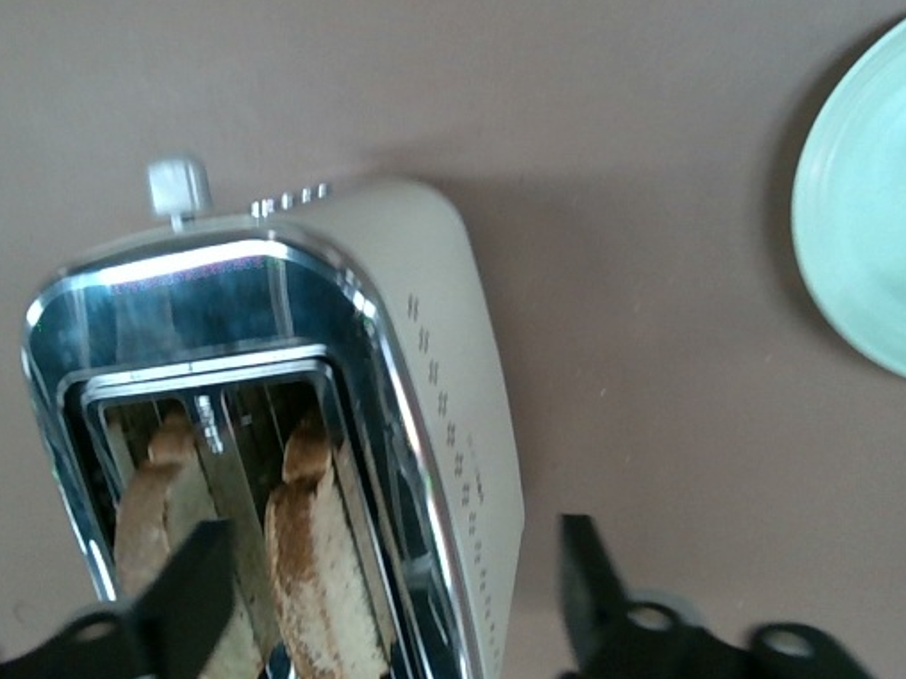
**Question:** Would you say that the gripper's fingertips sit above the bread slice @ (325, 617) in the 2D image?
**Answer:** Yes.

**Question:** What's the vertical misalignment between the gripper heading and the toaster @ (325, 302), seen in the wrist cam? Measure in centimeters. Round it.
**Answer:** Moving 5 centimeters up aligns it.

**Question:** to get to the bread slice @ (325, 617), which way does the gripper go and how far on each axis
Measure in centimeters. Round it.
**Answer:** Head 3 centimeters to the left, 5 centimeters down and 5 centimeters forward.

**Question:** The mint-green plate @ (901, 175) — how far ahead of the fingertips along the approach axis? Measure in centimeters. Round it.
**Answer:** About 19 centimeters.

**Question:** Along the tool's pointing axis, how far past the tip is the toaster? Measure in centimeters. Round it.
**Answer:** 7 centimeters.

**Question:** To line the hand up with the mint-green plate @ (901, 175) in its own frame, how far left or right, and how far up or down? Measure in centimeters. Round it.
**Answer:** In the gripper's own frame, pointing the fingers straight at the mint-green plate @ (901, 175) calls for a shift of 24 centimeters to the right and 10 centimeters up.

